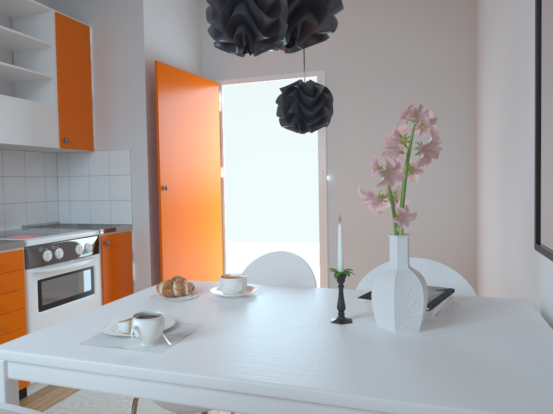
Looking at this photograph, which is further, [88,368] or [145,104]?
[145,104]

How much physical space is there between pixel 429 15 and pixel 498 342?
3149 mm

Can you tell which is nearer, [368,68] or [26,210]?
[26,210]

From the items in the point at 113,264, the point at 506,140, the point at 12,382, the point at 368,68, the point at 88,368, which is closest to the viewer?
the point at 88,368

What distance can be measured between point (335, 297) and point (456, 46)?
278 cm

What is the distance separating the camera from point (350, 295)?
1590mm

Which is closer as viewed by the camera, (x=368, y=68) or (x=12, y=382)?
(x=12, y=382)

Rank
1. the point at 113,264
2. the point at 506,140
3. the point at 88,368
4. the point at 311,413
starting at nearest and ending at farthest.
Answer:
the point at 311,413, the point at 88,368, the point at 506,140, the point at 113,264

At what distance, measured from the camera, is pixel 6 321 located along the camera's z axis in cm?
247

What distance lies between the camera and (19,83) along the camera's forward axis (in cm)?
332

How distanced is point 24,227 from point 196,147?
139 centimetres

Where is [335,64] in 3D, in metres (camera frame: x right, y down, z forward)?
(0.60, -1.11, 3.88)

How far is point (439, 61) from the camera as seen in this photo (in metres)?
3.62

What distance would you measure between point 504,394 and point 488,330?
0.38 metres

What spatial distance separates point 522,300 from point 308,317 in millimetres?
690

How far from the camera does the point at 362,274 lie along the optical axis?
12.7ft

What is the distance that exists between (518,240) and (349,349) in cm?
109

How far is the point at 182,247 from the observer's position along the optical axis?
3.65 metres

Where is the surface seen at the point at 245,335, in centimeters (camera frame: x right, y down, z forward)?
(-4, 33, 119)

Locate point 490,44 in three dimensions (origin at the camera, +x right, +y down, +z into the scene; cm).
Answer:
(125, -86, 261)

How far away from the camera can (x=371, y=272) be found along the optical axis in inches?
69.2

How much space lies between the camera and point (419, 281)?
118 centimetres

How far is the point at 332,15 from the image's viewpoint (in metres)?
1.24
